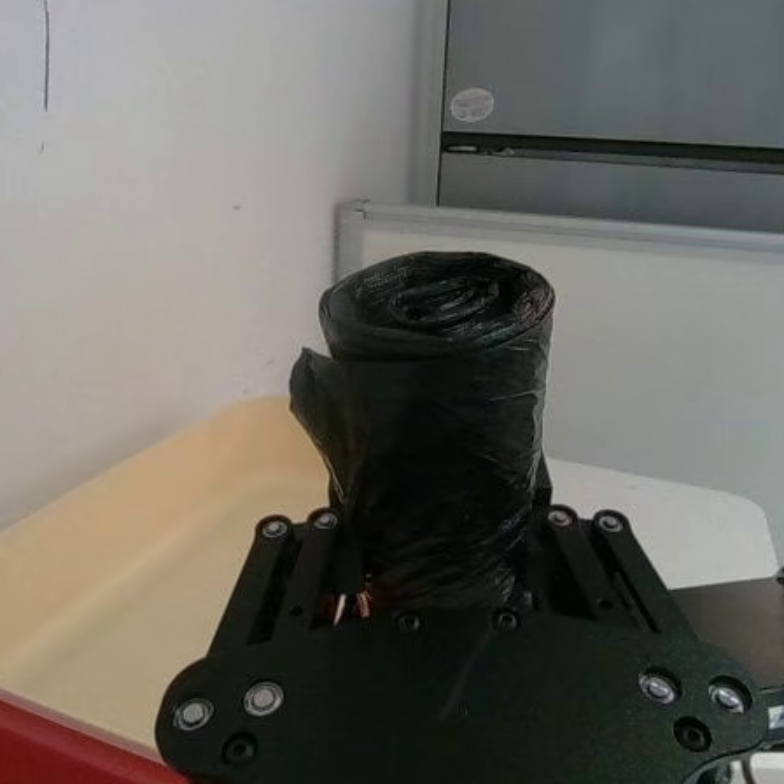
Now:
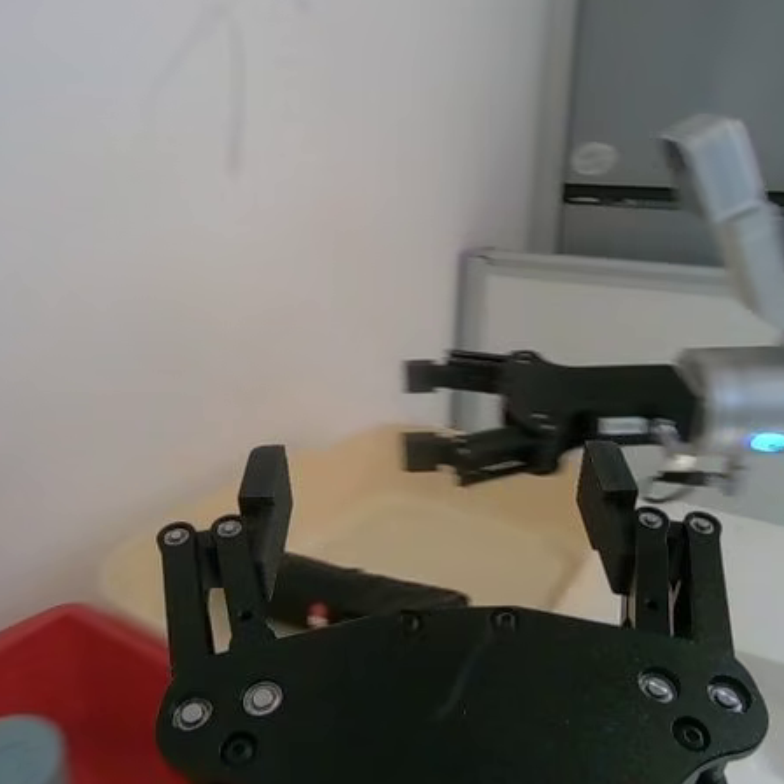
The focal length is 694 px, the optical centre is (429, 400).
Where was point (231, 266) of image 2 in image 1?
[58, 227]
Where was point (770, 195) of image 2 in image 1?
[646, 144]
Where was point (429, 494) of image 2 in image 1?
[306, 470]
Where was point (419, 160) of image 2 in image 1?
[281, 103]
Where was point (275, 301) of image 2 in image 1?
[118, 266]
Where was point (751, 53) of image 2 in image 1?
out of view
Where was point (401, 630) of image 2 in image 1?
on the gripper
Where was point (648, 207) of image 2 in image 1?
[528, 156]
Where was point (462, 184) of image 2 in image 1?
[333, 131]
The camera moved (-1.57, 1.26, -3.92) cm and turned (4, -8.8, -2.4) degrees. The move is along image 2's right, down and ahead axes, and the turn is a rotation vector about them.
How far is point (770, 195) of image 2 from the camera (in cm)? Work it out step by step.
In image 1: (646, 144)
Lens distortion: small
Corrected for the turn = (646, 144) rotated by (-4, 8.8, 2.4) degrees = (773, 195)
Shift in x = 773 - 770 = 3 px, too small to triangulate
Depth by eye ≈ 93.7 cm
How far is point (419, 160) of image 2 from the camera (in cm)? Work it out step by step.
In image 1: (281, 103)
Lens distortion: small
Corrected for the turn = (281, 103) rotated by (-4, 8.8, 2.4) degrees = (403, 160)
Shift in x = 403 - 419 = -16 px
Pixels from centre = 403 - 429 = -26 px
Depth = (focal length · move right - pixels from centre · move ahead) / shift = (694 · (-1.57) - (-26) · (-3.92)) / (-16) = (-1089.58 - 101.92) / (-16) = -1191.5 / (-16) = 74.5 cm
